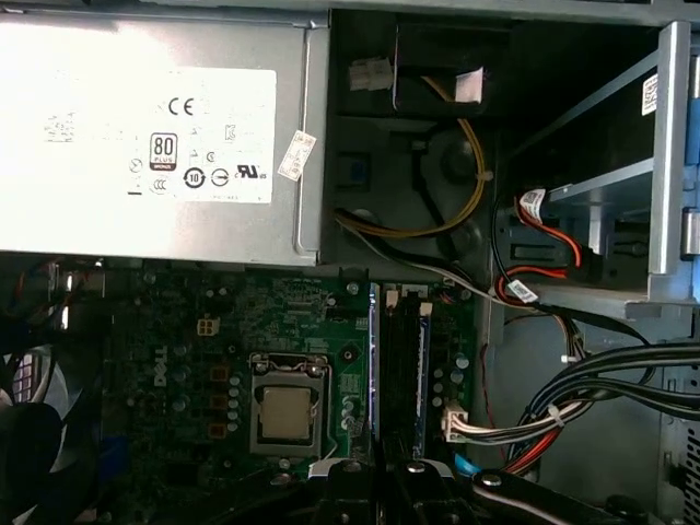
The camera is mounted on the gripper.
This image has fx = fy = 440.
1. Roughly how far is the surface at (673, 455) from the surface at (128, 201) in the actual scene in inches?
14.4
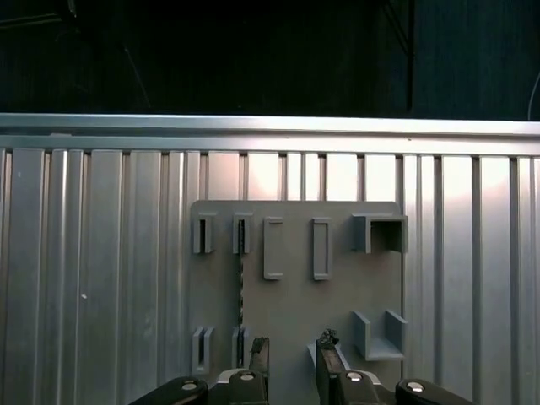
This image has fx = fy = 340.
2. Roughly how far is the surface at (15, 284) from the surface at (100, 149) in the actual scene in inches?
6.3
